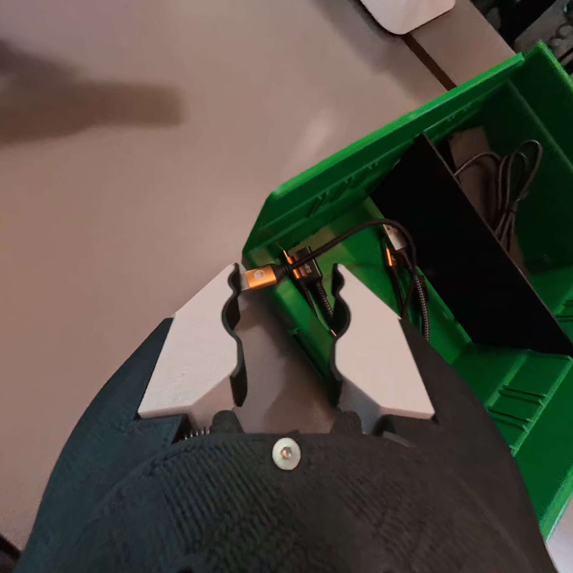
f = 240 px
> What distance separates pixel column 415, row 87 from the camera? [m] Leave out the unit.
0.301
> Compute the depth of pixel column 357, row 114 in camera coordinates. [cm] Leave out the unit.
27.0
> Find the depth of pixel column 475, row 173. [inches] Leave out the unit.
9.5
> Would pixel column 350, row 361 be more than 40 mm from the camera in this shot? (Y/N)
Y
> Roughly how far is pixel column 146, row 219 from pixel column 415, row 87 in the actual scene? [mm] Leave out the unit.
353
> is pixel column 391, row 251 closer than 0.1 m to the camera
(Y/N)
N
